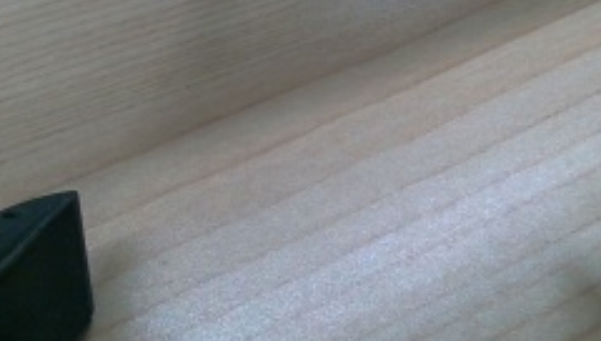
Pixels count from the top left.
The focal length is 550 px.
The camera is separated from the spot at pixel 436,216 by 5.0 inches.
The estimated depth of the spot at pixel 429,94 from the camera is 5.6 inches.
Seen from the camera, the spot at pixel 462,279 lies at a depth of 4.7 inches.
